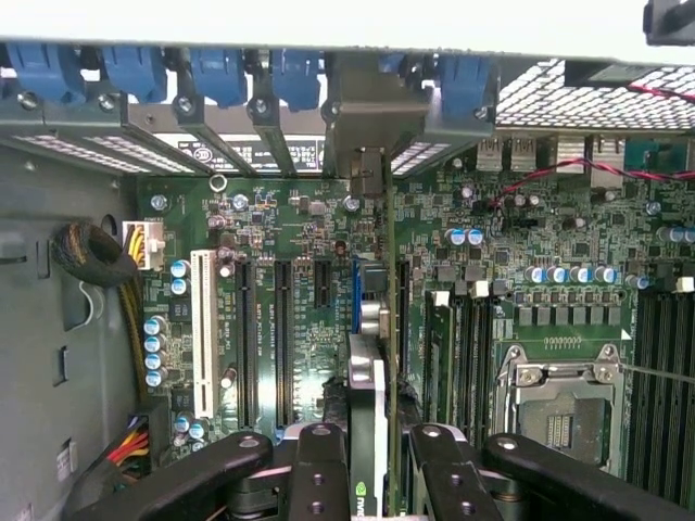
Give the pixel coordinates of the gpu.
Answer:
(374, 327)

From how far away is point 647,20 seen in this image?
0.08m

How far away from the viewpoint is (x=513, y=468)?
9.3 centimetres

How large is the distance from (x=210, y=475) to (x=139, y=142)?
10.5 cm

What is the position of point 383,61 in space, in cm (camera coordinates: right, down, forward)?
(0.9, -5.1, 10.7)

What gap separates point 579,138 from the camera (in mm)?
204

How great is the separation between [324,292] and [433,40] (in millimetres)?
161

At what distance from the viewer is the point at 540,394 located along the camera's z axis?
0.24 metres

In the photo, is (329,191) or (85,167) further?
(329,191)

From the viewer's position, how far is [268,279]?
0.23 metres

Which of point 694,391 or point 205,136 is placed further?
point 694,391

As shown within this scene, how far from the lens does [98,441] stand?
0.19 meters

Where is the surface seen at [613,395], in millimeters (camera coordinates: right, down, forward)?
(154, 75, 244)

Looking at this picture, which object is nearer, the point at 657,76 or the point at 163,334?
the point at 657,76

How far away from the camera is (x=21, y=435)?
145 millimetres

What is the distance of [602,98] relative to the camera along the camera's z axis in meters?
0.15

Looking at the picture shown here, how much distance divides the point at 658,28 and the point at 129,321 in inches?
9.08

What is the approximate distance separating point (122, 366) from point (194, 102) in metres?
0.16
